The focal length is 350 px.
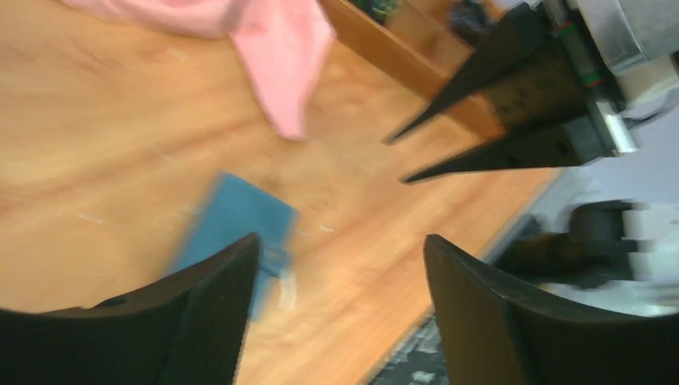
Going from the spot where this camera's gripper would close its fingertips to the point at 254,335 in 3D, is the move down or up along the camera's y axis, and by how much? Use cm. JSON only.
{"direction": "down", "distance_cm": 9.5}

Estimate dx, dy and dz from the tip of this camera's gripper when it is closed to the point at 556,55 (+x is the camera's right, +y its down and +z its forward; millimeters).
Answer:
(96, -81, 4)

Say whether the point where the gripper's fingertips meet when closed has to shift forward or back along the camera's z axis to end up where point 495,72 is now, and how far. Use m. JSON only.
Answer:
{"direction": "forward", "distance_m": 0.025}

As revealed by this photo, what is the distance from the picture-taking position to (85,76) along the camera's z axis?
0.891ft

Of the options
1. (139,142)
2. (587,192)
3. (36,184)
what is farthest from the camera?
(587,192)

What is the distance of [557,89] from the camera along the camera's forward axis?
16.4 cm

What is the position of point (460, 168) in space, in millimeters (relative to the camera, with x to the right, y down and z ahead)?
(72, -17, 215)

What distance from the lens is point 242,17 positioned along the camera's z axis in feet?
1.127

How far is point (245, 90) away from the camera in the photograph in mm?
343

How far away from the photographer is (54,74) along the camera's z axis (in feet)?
0.858

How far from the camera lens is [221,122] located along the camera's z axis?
320 millimetres

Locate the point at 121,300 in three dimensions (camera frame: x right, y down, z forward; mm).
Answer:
(-51, 24, 78)

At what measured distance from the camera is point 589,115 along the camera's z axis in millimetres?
154

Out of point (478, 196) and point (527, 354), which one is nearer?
point (527, 354)

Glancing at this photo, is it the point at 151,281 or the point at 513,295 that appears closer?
the point at 513,295

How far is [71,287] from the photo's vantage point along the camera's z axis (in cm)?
22.9

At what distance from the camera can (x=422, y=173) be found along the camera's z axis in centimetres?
23.7

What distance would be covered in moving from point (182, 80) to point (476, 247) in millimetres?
389

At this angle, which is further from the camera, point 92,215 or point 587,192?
point 587,192

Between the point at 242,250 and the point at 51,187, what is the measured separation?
20.8 centimetres

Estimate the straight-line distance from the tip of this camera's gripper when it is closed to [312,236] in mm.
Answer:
188

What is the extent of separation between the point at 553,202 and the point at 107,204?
0.632 meters

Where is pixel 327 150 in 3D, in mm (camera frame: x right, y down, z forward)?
(-19, -49, 374)

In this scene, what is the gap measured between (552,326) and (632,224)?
1.267 ft

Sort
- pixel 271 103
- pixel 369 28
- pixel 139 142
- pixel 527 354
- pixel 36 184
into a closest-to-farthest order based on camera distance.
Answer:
pixel 527 354
pixel 36 184
pixel 139 142
pixel 271 103
pixel 369 28

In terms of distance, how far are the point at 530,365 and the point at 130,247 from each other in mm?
270

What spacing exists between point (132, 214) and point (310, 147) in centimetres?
17.4
